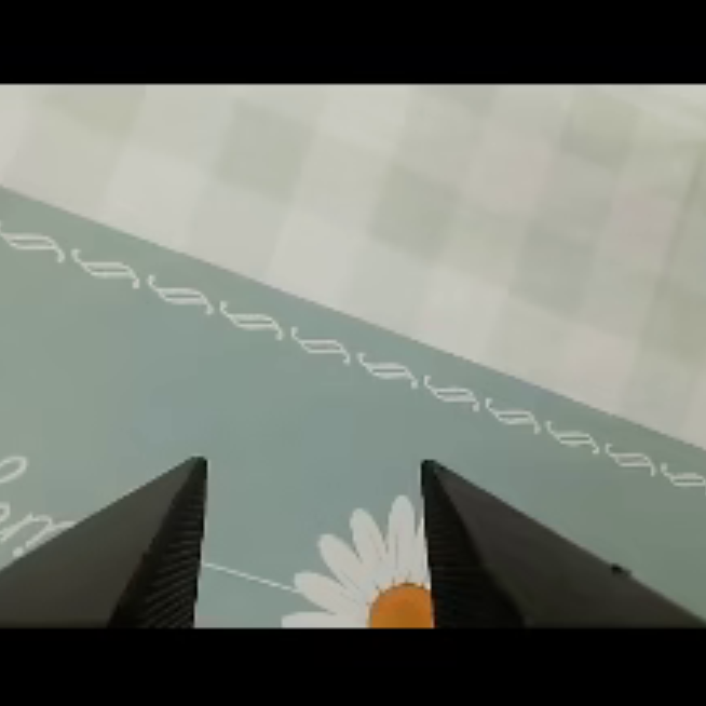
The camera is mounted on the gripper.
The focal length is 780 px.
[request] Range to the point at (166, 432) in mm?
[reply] 347 mm.
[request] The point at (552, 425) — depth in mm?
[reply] 391 mm.
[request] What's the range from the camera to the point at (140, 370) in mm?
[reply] 345 mm.
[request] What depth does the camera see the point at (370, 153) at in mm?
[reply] 374 mm.
